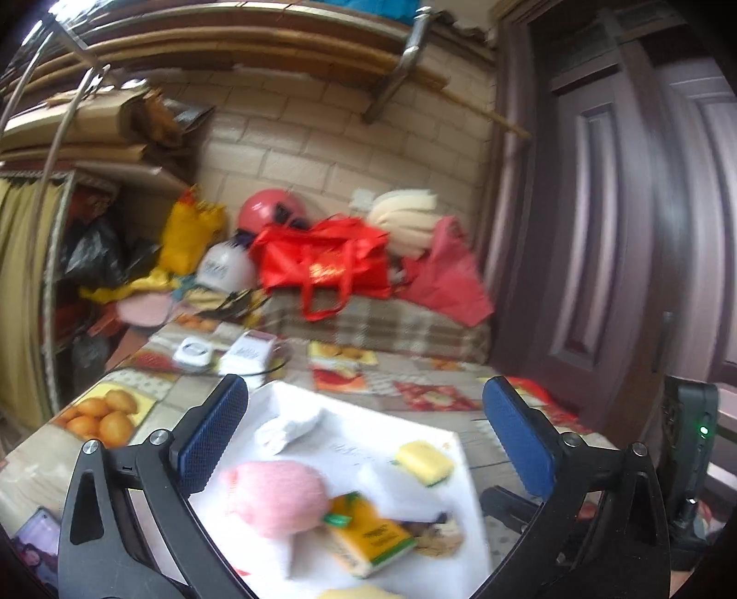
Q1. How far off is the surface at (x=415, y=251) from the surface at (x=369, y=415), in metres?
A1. 0.727 metres

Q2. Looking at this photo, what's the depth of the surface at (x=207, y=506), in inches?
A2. 6.2 inches

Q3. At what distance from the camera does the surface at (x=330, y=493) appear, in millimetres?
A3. 223 millimetres

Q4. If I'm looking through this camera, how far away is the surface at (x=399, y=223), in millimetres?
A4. 896 millimetres

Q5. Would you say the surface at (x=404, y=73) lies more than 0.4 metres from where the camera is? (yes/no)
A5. Yes

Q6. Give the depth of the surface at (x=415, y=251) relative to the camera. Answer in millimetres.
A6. 964 millimetres

